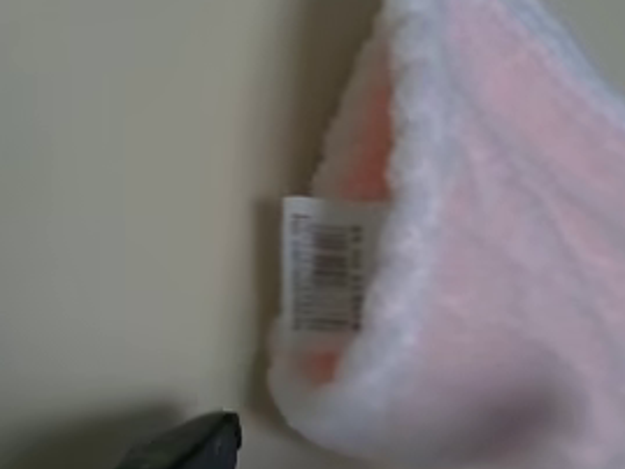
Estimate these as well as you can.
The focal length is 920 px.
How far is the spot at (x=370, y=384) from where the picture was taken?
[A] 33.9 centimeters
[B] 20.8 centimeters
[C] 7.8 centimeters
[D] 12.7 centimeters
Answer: [D] 12.7 centimeters
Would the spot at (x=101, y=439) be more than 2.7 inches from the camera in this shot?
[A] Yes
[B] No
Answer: [A] Yes
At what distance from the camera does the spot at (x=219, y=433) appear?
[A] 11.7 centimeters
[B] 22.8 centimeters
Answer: [A] 11.7 centimeters
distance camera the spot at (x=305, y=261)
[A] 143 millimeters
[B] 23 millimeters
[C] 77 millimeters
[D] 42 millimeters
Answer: [A] 143 millimeters
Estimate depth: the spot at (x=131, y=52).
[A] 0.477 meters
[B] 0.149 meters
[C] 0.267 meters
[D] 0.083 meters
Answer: [B] 0.149 meters
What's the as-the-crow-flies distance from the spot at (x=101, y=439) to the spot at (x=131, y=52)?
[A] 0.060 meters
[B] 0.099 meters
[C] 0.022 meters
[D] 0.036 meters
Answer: [A] 0.060 meters
